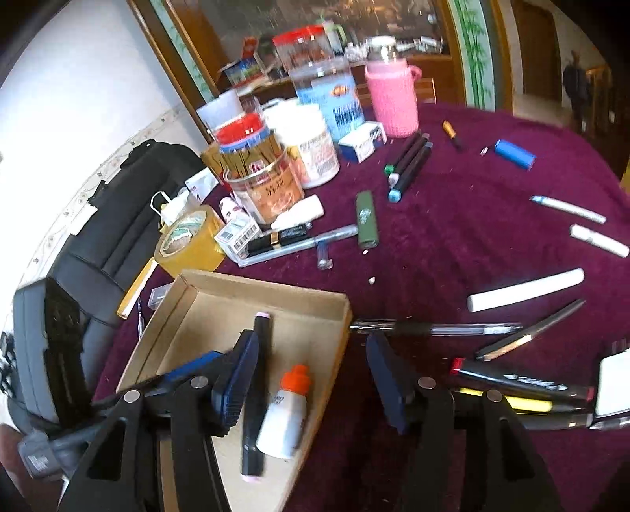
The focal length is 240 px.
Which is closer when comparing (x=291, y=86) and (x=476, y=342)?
(x=476, y=342)

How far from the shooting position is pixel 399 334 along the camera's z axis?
0.170 metres

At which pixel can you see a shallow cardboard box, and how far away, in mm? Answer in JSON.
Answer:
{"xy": [221, 284], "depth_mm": 235}

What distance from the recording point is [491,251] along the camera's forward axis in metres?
0.188

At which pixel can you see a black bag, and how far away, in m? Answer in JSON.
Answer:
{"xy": [118, 221], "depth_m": 0.848}

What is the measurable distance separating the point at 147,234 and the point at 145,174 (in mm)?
331

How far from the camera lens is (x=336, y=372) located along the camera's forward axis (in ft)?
0.553

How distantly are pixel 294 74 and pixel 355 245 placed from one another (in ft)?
0.964

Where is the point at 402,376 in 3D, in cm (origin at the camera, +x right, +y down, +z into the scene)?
(3.4, 3.9, 8.0)

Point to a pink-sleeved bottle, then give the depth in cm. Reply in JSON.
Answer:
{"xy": [392, 99], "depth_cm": 30.2}

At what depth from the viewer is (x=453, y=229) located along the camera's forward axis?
8.60 inches

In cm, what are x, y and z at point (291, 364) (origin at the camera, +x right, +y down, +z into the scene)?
(-1.6, 7.6, 18.8)

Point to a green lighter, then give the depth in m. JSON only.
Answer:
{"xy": [366, 225], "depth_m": 0.246}

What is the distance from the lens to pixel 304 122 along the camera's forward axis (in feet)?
0.884

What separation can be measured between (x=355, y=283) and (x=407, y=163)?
0.197 metres

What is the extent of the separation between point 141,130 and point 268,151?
1.493m

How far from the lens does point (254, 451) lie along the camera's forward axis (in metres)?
0.142

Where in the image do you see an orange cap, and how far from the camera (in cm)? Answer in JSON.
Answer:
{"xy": [297, 381], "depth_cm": 15.8}

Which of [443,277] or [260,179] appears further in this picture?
[260,179]

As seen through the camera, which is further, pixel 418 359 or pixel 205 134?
pixel 205 134

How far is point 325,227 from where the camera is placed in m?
0.277

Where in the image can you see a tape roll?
(189,242)

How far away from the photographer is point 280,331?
0.689 ft
